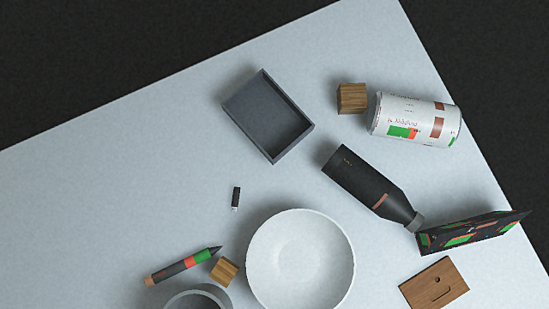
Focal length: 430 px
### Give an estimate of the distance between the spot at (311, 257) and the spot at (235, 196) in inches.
5.7

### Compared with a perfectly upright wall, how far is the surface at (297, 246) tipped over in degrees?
90

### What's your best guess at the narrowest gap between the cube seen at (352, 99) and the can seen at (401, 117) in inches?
0.3

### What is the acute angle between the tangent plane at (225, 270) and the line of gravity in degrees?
90

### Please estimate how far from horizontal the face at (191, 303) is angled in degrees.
0

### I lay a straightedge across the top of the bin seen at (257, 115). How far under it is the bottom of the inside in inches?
1.3

